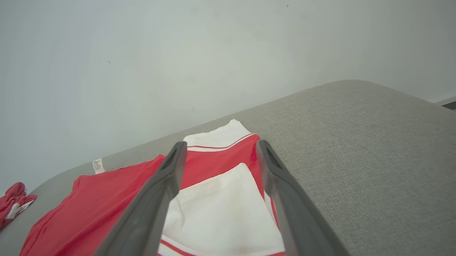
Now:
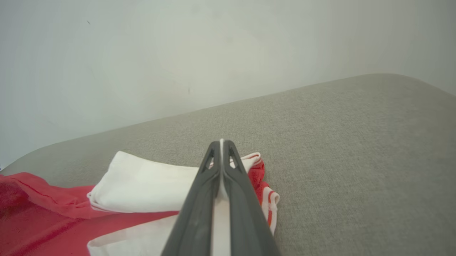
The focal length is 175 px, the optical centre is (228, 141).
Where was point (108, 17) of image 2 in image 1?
[125, 58]
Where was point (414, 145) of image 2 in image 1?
[357, 119]
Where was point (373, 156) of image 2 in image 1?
[331, 129]
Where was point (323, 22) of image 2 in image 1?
[293, 48]
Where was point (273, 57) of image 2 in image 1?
[259, 77]
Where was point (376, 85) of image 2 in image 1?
[336, 88]
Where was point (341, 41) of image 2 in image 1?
[308, 60]
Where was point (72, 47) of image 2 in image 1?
[92, 83]
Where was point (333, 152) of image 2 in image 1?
[306, 131]
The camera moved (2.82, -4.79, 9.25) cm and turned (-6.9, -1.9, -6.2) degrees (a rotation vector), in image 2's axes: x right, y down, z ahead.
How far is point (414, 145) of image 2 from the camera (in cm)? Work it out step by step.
In image 1: (357, 119)
Lens distortion: too large to triangulate
Estimated depth: about 17.0 cm
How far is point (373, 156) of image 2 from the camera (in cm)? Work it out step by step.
In image 1: (331, 129)
Lens distortion: small
Corrected for the turn = (331, 129) rotated by (6.9, 1.9, 6.2) degrees = (342, 119)
Shift in y = 119 - 156 = -37 px
Pixels from centre = 119 - 141 = -22 px
Depth = (focal length * move down - pixels from centre * move ahead) / shift = (175 * (-4.79) - (-22) * 9.25) / (-37) = (-838.25 - (-203.5)) / (-37) = -634.75 / (-37) = 17.2 cm
